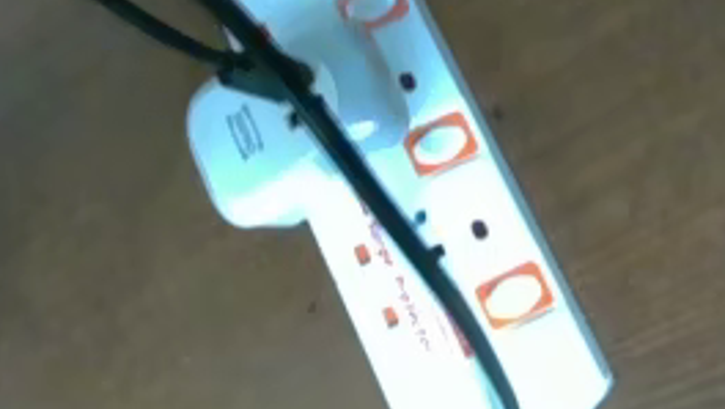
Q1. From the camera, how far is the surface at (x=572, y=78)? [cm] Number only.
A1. 31.3

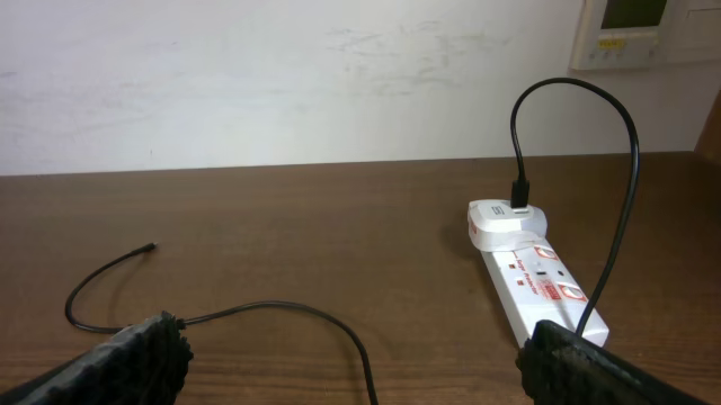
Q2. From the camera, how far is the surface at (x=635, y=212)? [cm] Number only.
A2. 45.8

